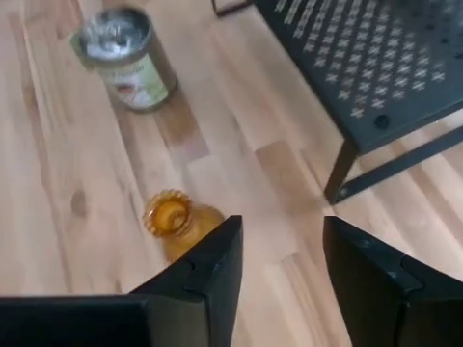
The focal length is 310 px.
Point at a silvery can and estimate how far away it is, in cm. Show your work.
Pixel: (116, 43)
Endpoints: (103, 79), (156, 36)
Span in pixels = √((156 - 103)² + (79 - 36)²) = 68 px
True span ≈ 7.1 cm
Distance = focal length × true span / span in pixels = 310 × 7.1 / 68 = 32.4 cm
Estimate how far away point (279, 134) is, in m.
0.35
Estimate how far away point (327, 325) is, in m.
0.27
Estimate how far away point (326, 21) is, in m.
0.23
